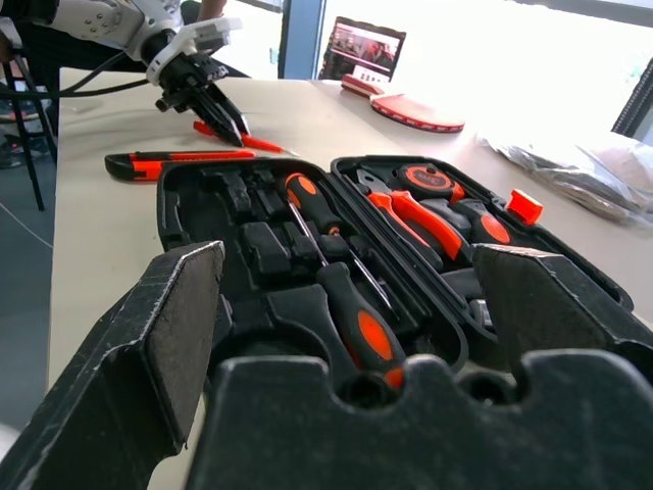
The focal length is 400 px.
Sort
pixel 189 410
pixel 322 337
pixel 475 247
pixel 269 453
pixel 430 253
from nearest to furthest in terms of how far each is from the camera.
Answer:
1. pixel 269 453
2. pixel 189 410
3. pixel 475 247
4. pixel 322 337
5. pixel 430 253

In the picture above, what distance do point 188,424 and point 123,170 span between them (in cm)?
32.4

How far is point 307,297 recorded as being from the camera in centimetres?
22.0

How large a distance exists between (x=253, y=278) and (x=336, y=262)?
51 millimetres

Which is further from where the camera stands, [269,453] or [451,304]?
[451,304]

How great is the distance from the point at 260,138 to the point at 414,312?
0.314 m

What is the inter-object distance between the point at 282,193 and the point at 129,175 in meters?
0.138

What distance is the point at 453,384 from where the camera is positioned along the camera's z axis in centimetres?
4.9

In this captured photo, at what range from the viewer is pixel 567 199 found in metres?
0.512

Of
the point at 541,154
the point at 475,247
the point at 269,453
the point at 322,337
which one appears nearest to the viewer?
the point at 269,453

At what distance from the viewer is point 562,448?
41 millimetres

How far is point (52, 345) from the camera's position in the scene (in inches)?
8.15

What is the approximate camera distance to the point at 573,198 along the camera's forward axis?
50.8cm

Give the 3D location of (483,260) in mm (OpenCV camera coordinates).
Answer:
(40, 5, 97)

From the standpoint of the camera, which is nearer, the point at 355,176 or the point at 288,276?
the point at 288,276

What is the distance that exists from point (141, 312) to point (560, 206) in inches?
21.17

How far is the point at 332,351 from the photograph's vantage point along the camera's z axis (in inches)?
7.54

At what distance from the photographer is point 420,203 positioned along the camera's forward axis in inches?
13.63

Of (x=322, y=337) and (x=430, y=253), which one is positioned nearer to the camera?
(x=322, y=337)

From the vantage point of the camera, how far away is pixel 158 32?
42.2cm

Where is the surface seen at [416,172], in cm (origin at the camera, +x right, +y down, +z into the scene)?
(9.5, -6.9, 39.9)

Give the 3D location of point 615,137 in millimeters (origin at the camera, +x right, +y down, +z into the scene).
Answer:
(396, -140, 533)
